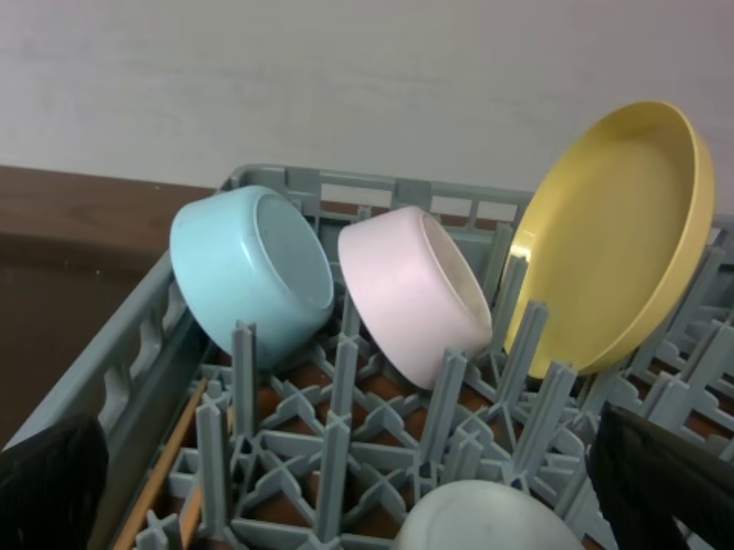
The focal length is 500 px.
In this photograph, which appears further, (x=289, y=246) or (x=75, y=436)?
(x=289, y=246)

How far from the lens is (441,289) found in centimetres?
27.4

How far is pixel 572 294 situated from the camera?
36.4 cm

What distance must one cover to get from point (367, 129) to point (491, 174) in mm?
155

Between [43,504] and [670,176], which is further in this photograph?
[670,176]

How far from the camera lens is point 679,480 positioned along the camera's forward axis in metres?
0.075

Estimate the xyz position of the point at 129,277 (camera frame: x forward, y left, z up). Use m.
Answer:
(0.421, 0.208, -0.002)

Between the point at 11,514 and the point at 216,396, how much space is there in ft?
0.807

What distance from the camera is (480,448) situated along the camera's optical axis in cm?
19.9

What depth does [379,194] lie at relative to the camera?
60.0 centimetres

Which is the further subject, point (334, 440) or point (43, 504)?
point (334, 440)

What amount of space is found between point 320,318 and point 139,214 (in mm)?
323

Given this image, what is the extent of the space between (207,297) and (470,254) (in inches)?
9.94

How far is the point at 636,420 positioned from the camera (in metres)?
0.088

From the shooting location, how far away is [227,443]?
0.702 feet

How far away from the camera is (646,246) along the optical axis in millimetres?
308

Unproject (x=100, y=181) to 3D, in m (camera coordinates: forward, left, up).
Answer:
(0.592, 0.329, 0.116)

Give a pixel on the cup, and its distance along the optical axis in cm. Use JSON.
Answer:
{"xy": [490, 518], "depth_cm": 15.2}
